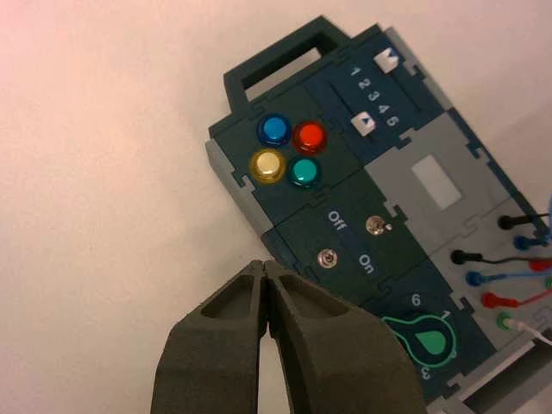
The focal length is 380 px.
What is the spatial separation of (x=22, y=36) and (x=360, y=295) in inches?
17.84

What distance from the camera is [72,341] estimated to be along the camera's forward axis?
14.29 inches

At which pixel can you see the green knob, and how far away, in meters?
[427, 341], 0.314 meters

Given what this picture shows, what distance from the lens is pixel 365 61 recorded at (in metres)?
0.350

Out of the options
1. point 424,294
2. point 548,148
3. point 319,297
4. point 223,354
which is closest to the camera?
point 223,354

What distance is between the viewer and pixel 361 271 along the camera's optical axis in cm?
32.5

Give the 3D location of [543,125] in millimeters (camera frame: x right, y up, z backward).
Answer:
(299, 91, -448)

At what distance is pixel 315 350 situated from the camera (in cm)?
8.0

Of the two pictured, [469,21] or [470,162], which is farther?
[469,21]

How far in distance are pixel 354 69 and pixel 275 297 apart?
0.287 metres

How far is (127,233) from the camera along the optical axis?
1.242 ft

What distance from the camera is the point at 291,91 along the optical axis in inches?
13.34

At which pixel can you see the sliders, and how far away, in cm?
(375, 90), 34.8 cm

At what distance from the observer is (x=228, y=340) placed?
79 mm

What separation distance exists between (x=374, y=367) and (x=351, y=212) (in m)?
0.264

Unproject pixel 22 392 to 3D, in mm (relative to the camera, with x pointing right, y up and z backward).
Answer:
(-256, -189, -350)

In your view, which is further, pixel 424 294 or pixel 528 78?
pixel 528 78

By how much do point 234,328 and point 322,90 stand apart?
11.59 inches

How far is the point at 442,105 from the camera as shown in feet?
1.170
